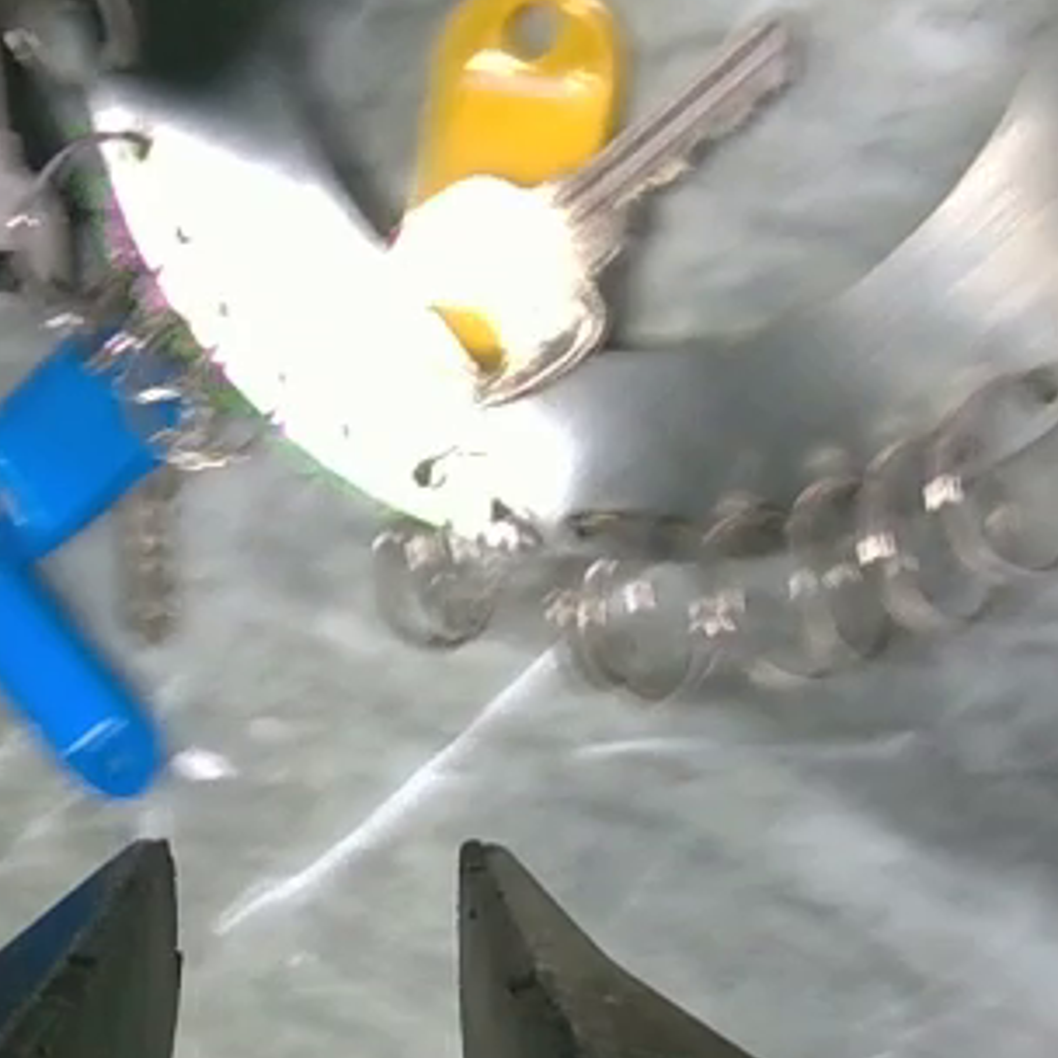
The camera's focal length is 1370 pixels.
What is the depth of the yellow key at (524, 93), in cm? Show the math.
Physical size ≈ 2.3 cm
Opposite edges: (429, 78), (618, 108)
Apparent size = √((618 - 429)² + (108 - 78)²) = 191 px
Distance = focal length × physical size / apparent size = 1370 × 2.3 / 191 = 16.5 cm
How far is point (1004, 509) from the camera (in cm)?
16.0
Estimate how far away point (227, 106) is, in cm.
17.6
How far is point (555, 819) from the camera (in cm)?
20.2
